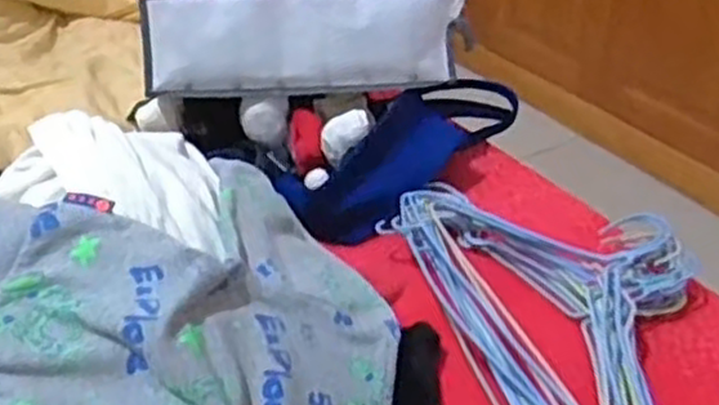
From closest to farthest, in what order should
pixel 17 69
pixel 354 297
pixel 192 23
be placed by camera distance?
pixel 354 297
pixel 192 23
pixel 17 69

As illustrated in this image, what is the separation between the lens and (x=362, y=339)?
0.60 meters

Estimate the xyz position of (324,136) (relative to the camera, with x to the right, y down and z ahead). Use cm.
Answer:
(-3.9, -7.4, 94.8)

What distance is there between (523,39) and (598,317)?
5.144 feet

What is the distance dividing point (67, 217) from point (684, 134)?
1.66 metres

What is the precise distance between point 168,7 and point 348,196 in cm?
28.8

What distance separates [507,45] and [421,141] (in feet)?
4.46

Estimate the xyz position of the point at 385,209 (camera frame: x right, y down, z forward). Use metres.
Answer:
(0.030, 0.008, 0.957)

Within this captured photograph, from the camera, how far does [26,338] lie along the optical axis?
1.719ft

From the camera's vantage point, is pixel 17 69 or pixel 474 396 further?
pixel 17 69

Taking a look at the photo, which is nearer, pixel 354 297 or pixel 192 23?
pixel 354 297

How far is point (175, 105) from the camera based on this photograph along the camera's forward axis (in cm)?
101.5

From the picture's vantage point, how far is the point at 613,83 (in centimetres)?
204.6

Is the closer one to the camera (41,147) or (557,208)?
(41,147)

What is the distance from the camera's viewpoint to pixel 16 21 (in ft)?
4.46

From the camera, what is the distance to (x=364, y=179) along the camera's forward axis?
3.180ft

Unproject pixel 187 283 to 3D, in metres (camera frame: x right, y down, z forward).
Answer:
(-0.109, 0.051, 0.542)

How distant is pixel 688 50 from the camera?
1805mm

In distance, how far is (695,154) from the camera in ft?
6.28

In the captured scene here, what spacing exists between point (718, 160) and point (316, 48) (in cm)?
124.7

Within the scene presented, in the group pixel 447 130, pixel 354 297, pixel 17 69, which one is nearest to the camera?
pixel 354 297

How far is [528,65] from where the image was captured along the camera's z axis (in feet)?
7.39

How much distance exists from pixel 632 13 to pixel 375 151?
1168 mm
